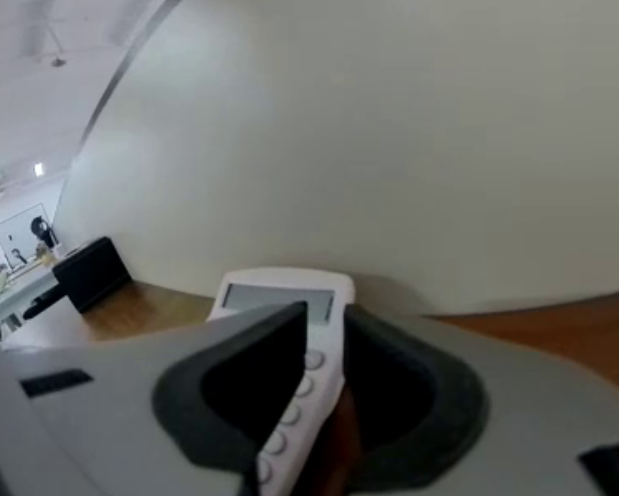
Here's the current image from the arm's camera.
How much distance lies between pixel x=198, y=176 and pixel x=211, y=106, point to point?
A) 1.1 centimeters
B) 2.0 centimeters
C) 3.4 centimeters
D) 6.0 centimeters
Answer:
D)
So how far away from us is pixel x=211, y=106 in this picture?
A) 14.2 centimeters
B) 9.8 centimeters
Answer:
A)
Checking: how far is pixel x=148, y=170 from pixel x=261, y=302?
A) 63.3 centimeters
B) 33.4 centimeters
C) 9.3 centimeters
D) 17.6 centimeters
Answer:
D)
